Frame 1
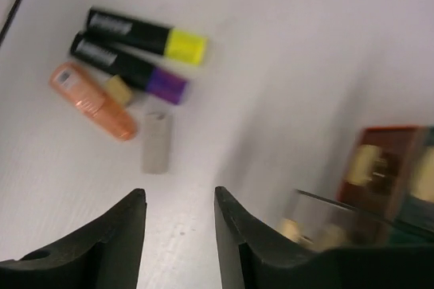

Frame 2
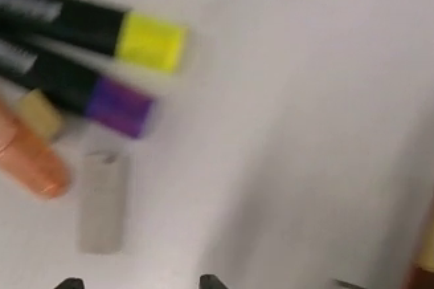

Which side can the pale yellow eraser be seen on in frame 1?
left
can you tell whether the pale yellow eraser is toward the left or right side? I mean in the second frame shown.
left
